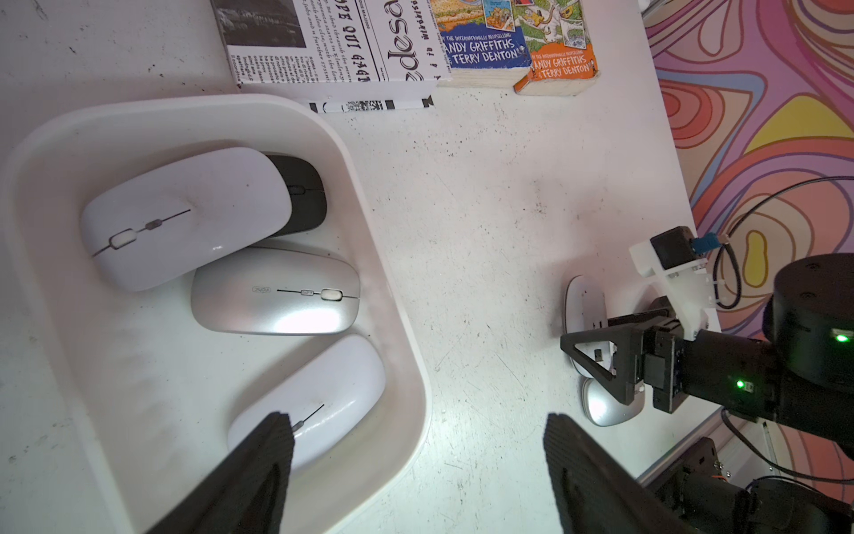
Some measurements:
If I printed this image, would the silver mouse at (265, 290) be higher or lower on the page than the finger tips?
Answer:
Higher.
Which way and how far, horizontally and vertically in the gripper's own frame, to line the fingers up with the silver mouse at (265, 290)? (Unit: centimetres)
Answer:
Left 11.3 centimetres, down 2.2 centimetres.
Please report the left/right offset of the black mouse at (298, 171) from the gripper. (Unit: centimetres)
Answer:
Left 10.1 centimetres.
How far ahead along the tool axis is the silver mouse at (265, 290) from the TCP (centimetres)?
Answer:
11.4 centimetres.
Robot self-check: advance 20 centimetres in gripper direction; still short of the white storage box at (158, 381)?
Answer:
Nope.
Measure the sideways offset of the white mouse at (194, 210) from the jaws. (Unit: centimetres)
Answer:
Left 14.2 centimetres.
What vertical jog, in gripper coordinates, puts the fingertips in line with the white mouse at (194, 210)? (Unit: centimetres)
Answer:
Up 3.3 centimetres.
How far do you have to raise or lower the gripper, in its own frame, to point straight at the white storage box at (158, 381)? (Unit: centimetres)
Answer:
Down 6.3 centimetres.
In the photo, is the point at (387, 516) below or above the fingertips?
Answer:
Below.
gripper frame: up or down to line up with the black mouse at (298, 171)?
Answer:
Up.
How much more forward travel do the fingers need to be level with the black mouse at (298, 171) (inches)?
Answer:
6.8 inches.
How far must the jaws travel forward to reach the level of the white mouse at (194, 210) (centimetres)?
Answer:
11.3 centimetres.
